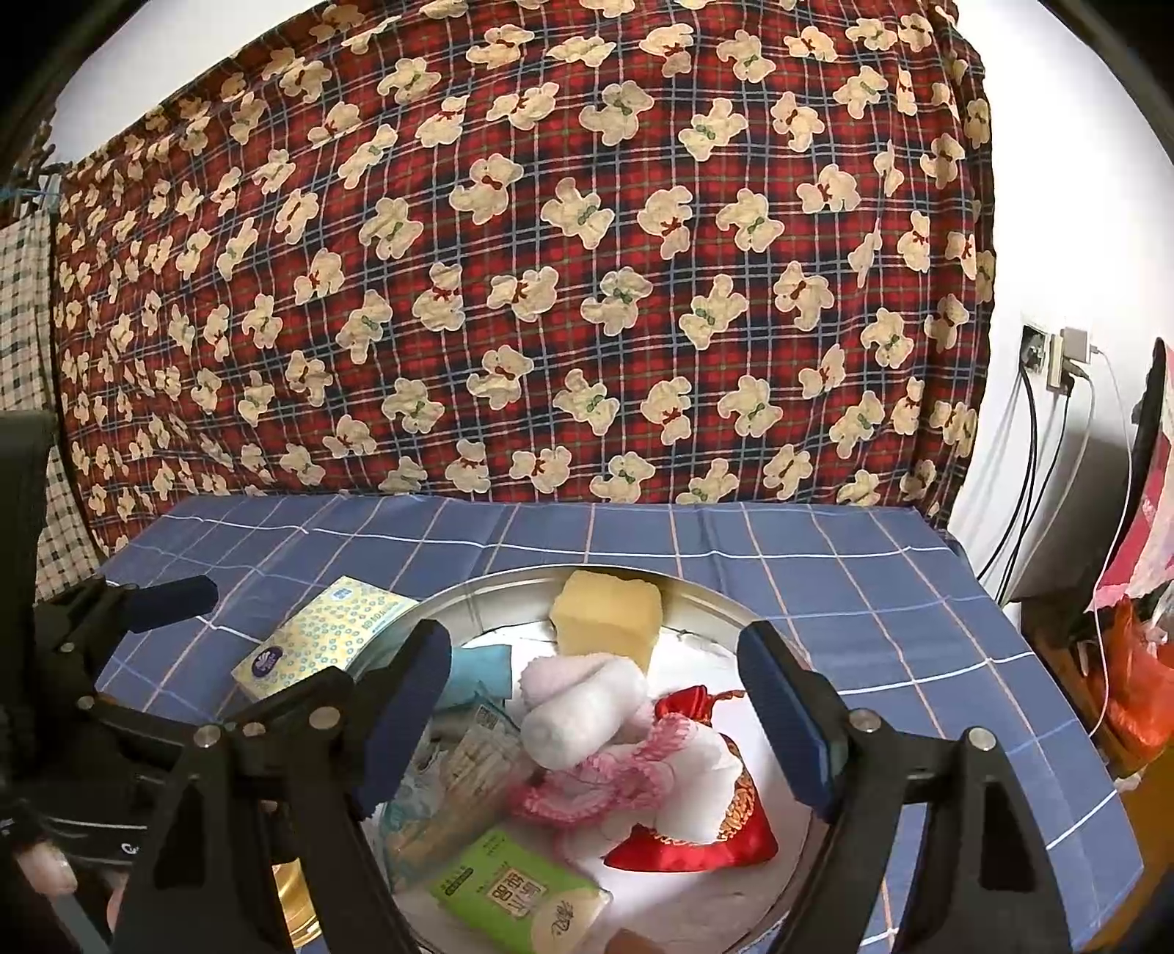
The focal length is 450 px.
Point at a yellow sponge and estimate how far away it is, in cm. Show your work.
Location: (607, 617)
Opposite edges: (553, 604), (660, 628)
Span in pixels = √((660 − 553)² + (628 − 604)²) = 110 px
Physical span ≈ 7.0 cm
Depth = focal length × physical span ÷ span in pixels = 450 × 7.0 ÷ 110 = 28.6 cm
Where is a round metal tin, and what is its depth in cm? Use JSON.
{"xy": [705, 599], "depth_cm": 29.2}
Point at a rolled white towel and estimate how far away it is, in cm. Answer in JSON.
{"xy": [584, 709], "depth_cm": 19.0}
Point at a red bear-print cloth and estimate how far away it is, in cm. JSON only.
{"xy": [514, 257], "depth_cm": 40.6}
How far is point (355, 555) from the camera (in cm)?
43.2
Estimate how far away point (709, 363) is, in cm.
46.6
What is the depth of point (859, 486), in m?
0.519
